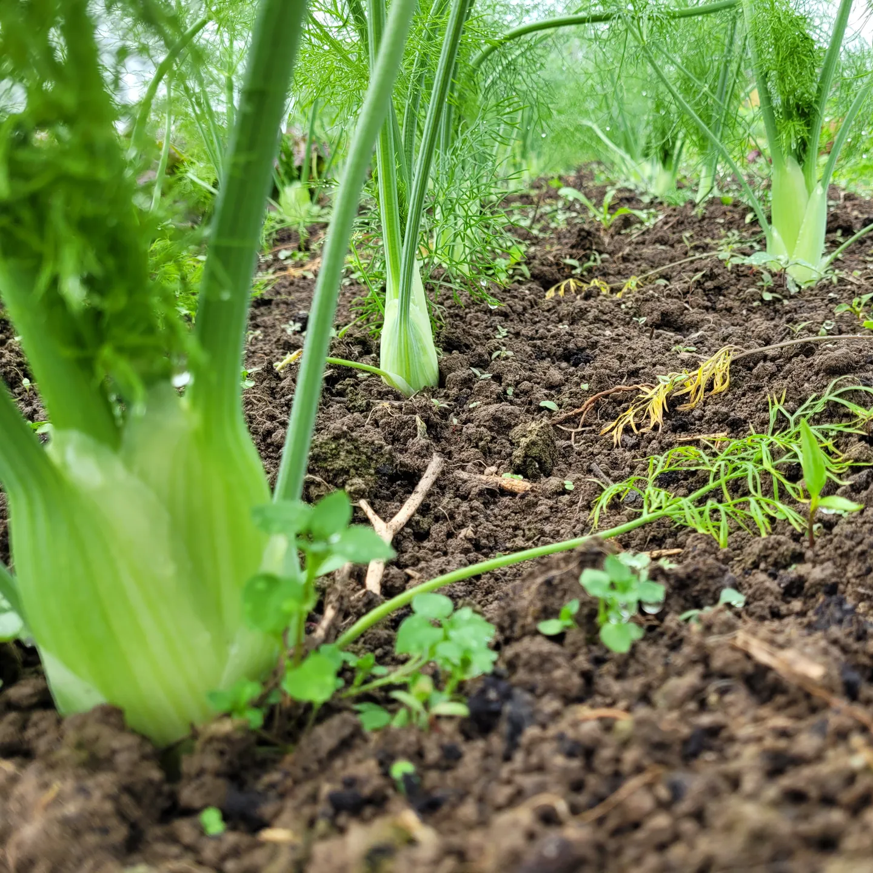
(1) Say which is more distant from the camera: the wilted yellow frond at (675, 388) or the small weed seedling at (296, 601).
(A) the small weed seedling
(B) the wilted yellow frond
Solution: B
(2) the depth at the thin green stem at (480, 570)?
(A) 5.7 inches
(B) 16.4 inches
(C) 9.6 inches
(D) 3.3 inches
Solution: B
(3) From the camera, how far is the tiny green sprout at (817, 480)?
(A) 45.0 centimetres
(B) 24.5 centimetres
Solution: A
